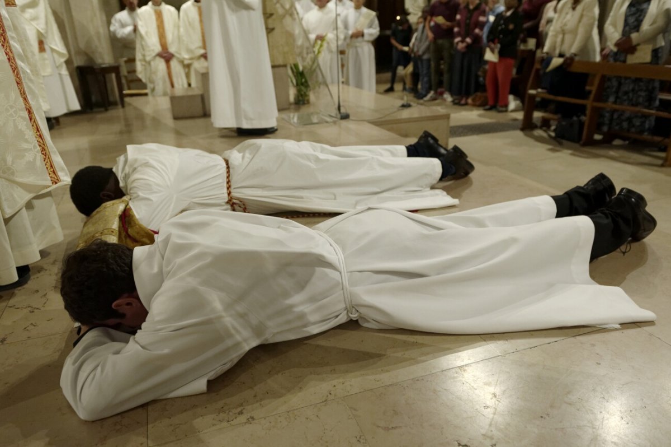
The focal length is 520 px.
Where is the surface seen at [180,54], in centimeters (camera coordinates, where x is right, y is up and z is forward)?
(-284, 311, 950)

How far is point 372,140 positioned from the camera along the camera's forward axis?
4684 mm

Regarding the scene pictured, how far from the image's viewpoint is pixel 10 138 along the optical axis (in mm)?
2453

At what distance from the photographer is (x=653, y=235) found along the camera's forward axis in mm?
2984

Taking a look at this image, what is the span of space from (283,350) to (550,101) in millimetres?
6930

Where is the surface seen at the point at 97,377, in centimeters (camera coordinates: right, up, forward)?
(-76, -49, 165)

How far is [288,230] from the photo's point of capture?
201 cm

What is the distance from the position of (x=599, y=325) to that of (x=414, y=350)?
0.76 m

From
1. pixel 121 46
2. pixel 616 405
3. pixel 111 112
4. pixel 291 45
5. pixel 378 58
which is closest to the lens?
pixel 616 405

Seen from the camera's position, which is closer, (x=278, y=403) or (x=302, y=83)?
(x=278, y=403)

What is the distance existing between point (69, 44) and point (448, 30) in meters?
6.11

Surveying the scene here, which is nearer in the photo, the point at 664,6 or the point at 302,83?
the point at 664,6

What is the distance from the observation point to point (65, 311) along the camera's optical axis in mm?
2473

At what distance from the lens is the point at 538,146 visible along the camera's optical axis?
5789mm

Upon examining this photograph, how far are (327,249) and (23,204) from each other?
1624 millimetres

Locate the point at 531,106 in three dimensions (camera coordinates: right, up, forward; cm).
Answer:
(245, 147, 648)

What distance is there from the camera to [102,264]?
65.8 inches

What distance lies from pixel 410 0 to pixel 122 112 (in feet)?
22.2

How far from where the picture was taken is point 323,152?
11.3 ft

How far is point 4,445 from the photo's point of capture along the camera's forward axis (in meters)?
1.68

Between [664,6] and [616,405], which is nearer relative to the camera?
[616,405]

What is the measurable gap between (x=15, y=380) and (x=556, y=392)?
198cm

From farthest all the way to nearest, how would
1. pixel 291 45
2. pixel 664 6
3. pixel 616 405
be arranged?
pixel 291 45, pixel 664 6, pixel 616 405
